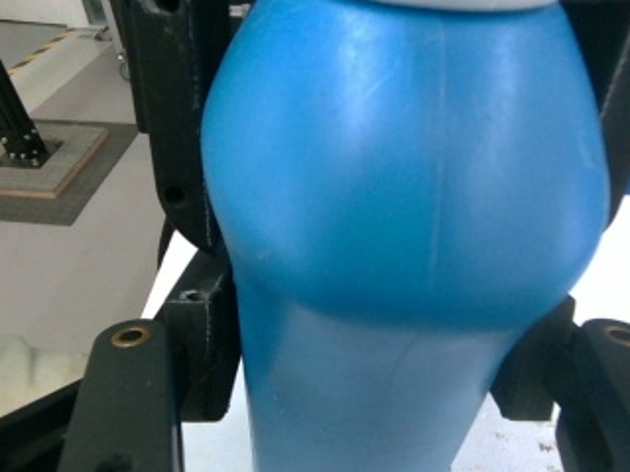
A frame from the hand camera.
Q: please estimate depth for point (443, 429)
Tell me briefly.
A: Point (443, 429) sits about 0.07 m away.
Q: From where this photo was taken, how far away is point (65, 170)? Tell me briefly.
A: 1.50 m.
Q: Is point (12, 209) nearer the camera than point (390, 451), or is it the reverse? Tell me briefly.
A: That would be point (390, 451).
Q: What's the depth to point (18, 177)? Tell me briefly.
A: About 1.46 m from the camera.
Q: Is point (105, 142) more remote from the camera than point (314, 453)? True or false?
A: True
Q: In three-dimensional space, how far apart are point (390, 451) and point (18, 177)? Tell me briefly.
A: My estimate is 1.75 m.
